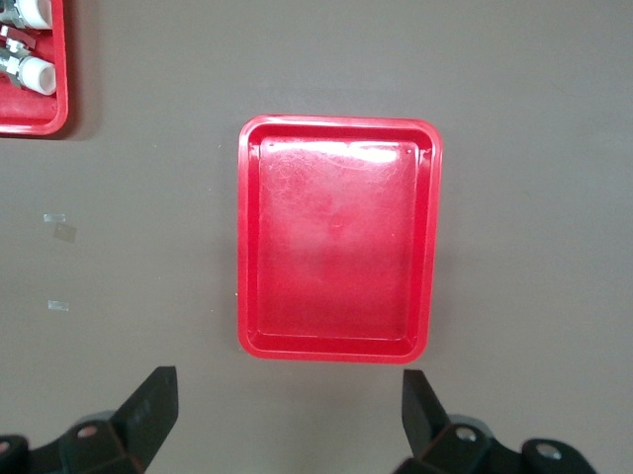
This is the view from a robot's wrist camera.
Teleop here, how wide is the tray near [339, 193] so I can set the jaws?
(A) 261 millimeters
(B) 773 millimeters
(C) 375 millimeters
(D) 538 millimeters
(A) 261 millimeters
